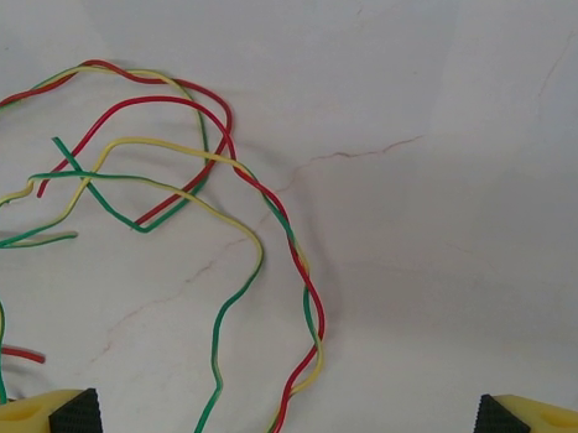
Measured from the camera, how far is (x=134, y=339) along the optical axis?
0.785 feet

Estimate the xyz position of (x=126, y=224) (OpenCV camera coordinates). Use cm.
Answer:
(-8.9, 0.5, 26.7)

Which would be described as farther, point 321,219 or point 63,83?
point 63,83

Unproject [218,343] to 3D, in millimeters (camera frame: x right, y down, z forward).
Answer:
(-34, 62, 234)

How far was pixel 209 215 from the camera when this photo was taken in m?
0.264

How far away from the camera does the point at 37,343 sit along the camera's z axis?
9.59 inches

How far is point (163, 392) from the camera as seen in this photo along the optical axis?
227mm

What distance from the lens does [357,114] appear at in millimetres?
281

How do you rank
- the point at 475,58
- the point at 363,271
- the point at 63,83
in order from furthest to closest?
1. the point at 63,83
2. the point at 475,58
3. the point at 363,271

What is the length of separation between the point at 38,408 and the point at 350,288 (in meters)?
0.175

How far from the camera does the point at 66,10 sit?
0.344 m

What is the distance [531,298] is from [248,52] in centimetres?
21.4

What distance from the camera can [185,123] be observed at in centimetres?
29.2

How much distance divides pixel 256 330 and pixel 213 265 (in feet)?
0.138

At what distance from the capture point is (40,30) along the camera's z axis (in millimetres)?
339

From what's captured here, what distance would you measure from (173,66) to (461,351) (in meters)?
0.237

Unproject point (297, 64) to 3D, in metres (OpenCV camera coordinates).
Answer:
(0.005, -0.092, 0.300)

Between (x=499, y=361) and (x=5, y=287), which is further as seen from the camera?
(x=5, y=287)

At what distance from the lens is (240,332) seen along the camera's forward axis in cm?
23.5

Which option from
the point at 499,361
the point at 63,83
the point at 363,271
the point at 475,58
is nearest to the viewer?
the point at 499,361

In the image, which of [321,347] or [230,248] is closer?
[321,347]

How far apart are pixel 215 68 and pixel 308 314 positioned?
167 millimetres

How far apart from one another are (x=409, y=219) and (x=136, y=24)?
0.225 m
